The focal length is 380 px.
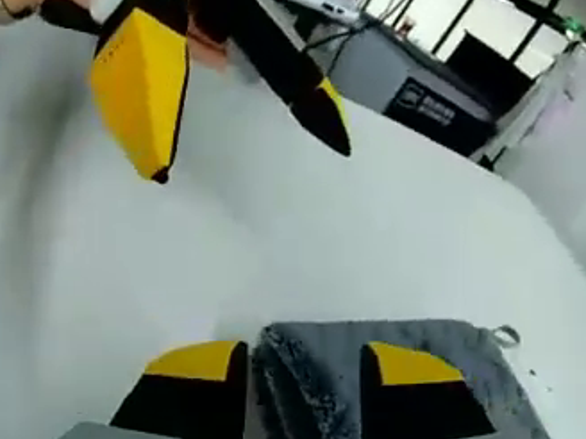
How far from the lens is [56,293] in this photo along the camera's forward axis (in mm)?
153

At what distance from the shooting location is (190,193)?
0.833ft

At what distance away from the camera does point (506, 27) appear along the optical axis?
3.026 m

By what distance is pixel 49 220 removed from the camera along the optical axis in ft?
0.577

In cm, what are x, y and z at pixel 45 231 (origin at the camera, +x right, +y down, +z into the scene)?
(-13.1, 1.0, 17.0)

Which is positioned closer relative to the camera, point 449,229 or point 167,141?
point 167,141

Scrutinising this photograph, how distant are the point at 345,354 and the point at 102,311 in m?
0.117

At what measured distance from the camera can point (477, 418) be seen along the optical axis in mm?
67

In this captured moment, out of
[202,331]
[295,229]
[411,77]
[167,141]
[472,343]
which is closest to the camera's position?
[167,141]

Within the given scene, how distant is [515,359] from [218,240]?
309mm

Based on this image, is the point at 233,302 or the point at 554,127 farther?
the point at 554,127

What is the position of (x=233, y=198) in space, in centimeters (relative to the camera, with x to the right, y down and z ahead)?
(-4.4, -1.5, 27.3)

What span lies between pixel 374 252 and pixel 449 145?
2.333m

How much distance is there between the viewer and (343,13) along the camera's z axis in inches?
15.89

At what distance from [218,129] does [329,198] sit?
0.119 metres

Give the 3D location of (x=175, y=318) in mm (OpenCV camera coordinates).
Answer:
(-59, 52, 183)

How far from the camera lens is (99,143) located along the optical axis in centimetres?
23.5

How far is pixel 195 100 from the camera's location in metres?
0.343

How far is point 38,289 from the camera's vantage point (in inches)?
5.83

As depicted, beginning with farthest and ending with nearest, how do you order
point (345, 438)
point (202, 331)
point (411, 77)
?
point (411, 77), point (202, 331), point (345, 438)

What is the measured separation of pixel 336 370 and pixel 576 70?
2.748 m

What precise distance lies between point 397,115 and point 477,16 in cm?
243.4
